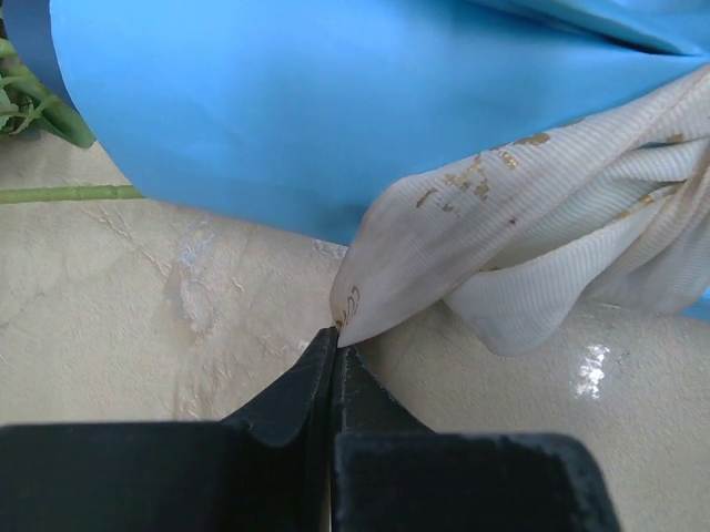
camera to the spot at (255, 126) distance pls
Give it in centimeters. 9.0 centimeters.
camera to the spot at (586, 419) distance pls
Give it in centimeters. 13.6 centimeters.
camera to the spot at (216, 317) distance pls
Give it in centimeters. 16.7 centimeters.
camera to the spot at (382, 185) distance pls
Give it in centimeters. 9.3 centimeters.
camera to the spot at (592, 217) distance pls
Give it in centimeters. 8.0 centimeters.
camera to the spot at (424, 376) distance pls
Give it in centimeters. 14.8 centimeters.
